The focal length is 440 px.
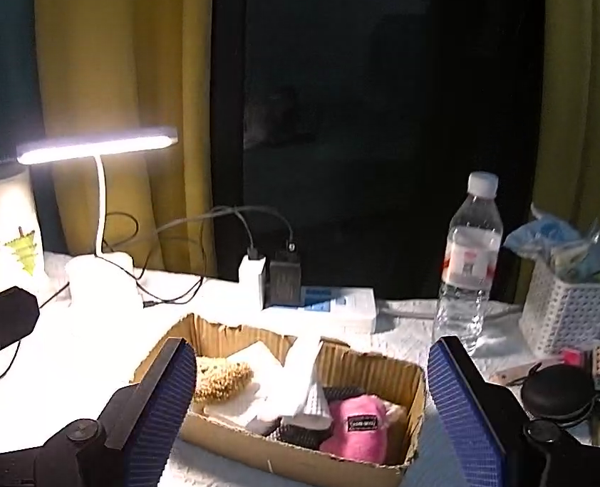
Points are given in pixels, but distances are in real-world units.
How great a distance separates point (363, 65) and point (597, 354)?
702 millimetres

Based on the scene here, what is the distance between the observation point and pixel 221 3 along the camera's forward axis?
2.453 ft

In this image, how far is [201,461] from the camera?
14.29 inches

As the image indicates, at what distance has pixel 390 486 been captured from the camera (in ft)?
1.008

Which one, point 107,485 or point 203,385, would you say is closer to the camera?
point 107,485

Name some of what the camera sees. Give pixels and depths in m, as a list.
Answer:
- lit lamp bar (97, 147): 0.356 m

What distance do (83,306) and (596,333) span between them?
670 mm

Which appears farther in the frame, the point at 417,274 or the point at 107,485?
the point at 417,274

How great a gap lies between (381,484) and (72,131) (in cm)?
61.7

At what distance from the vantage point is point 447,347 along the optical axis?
0.376 feet

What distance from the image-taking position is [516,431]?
0.272ft

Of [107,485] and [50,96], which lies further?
[50,96]

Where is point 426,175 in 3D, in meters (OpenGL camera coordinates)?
(0.288, 0.154, -0.963)

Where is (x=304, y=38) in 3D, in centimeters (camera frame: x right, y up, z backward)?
(0.8, 41.4, -81.8)

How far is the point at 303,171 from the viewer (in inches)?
36.75

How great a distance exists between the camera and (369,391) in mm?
423

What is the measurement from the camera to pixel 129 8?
21.45 inches

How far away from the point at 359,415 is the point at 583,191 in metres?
0.929
